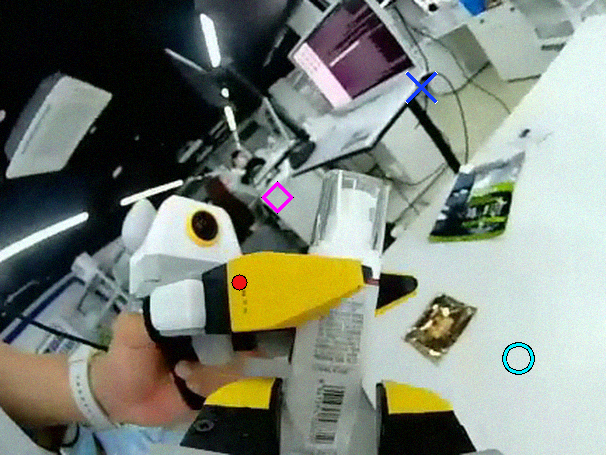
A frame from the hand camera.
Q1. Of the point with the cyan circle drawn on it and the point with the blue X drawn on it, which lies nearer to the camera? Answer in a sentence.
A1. The point with the cyan circle drawn on it, I think.

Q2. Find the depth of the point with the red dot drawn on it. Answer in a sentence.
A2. Its depth is about 0.099 m.

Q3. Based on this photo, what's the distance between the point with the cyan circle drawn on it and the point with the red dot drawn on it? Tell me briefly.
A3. About 0.210 m.

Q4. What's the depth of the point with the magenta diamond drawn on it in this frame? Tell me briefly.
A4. Approximately 1.691 m.

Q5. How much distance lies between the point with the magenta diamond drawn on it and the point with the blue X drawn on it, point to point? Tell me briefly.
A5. Looks like 1.246 m.

